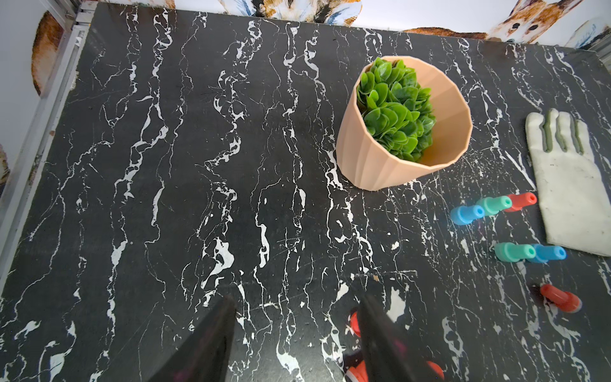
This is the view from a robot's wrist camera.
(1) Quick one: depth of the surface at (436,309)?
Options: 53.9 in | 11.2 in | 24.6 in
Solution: 11.2 in
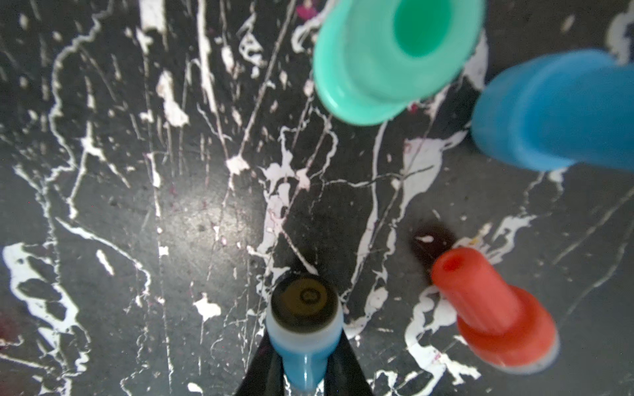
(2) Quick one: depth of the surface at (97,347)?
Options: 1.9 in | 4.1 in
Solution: 4.1 in
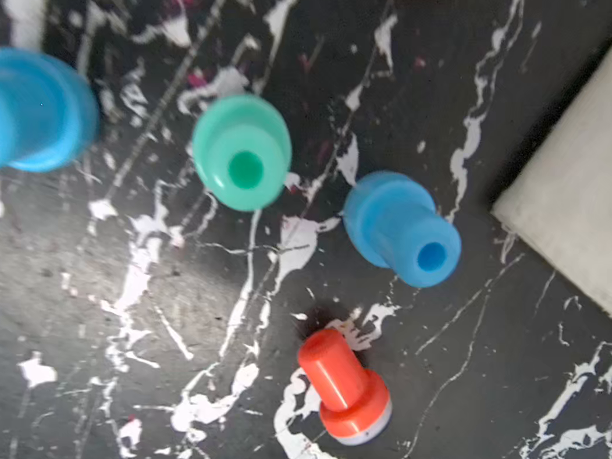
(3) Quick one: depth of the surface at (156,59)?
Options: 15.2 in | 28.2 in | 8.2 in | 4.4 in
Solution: 4.4 in
